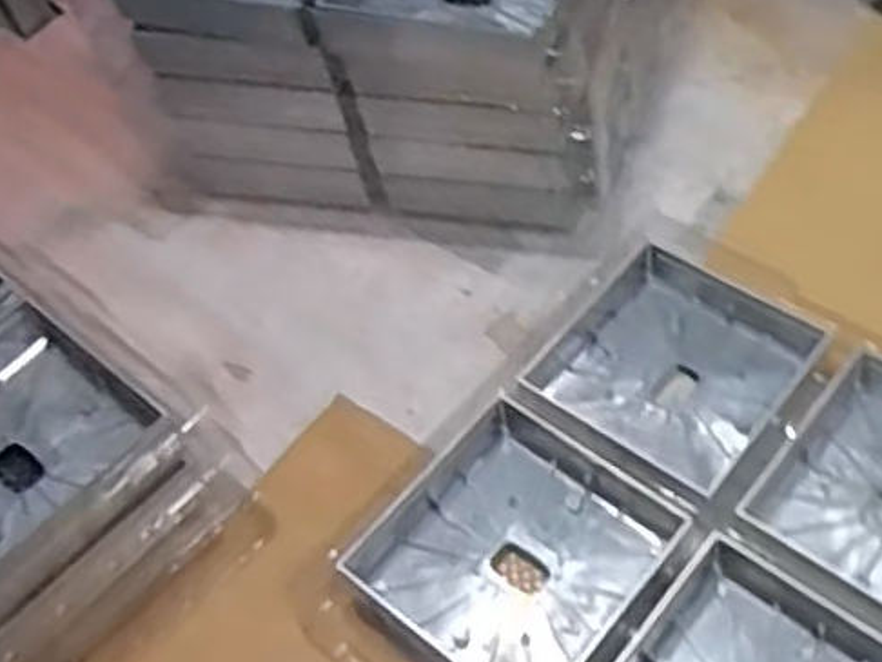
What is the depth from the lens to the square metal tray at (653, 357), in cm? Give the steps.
Edge pixels: (591, 302), (772, 421)
Real size across the line of sight ≈ 13.0 cm
Apparent size = √((772 - 591)² + (421 - 302)²) = 217 px
Focal length ≈ 1130 px
Distance from the camera = focal length × real size / apparent size = 1130 × 13.0 / 217 = 67.7 cm
